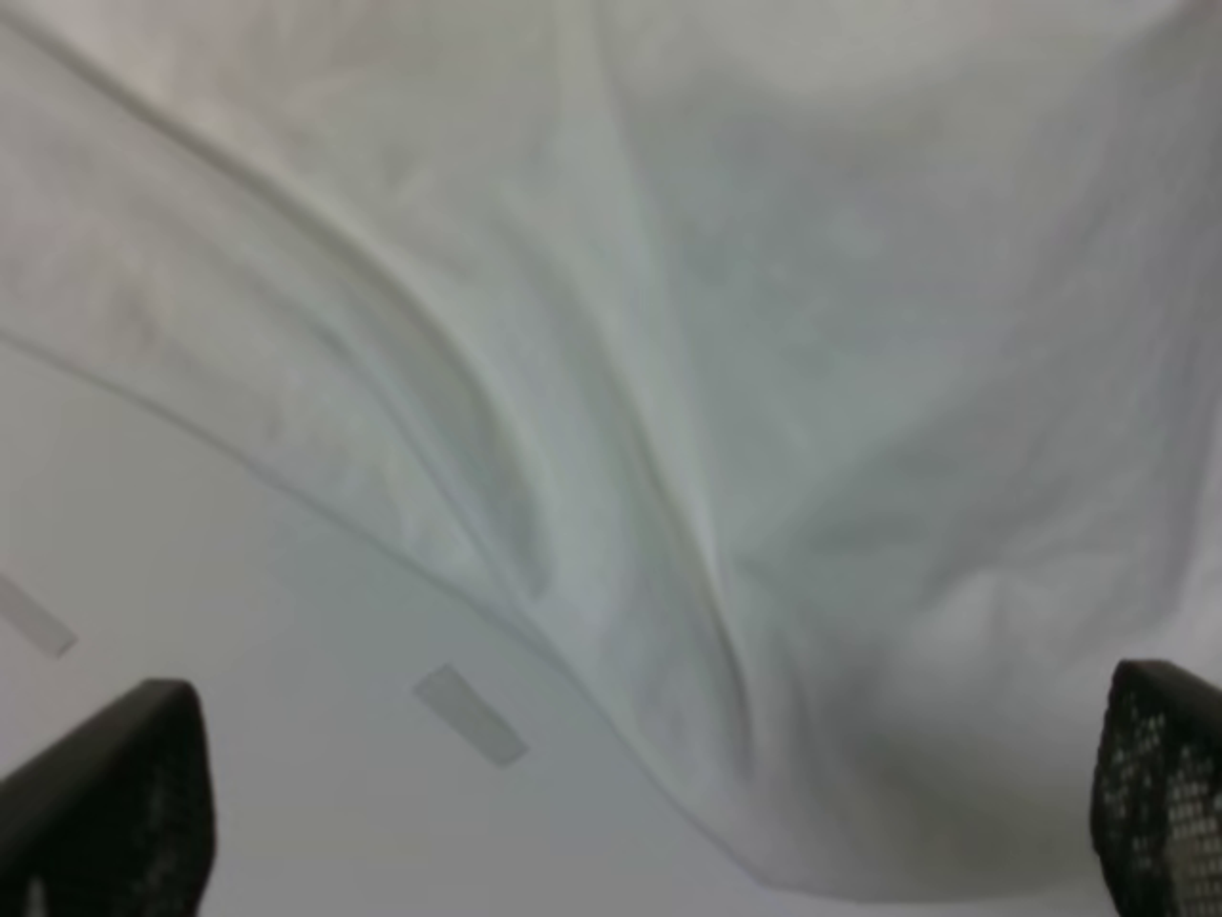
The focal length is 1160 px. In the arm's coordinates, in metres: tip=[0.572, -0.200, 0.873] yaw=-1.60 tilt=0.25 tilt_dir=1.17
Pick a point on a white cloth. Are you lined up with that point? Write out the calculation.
White cloth: at (757, 342)
Where the gripper would land: (750, 421)
Gap right in the image: about 0.001 m
Gap up in the image: about 0.017 m
Image right, in the arm's axes = (cos(yaw), sin(yaw)) = (cos(-1.60), sin(-1.60)) = (-0.029, -1.000)
Image up, in the arm's axes = (-sin(yaw), cos(yaw)) = (1.000, -0.029)
Move = gap right * image right + gap up * image up = 0.001 * (-0.029, -1.000) + 0.017 * (1.000, -0.029) = (0.017, -0.001) m
Goal = tip + move = (0.572, -0.200) + (0.017, -0.001) = (0.589, -0.201) m
Length of the move = sqrt(0.017^2 + (-0.001)^2) = 0.017 m
Lined up (within 0.02 m)? 0.017 < 0.02, so yes
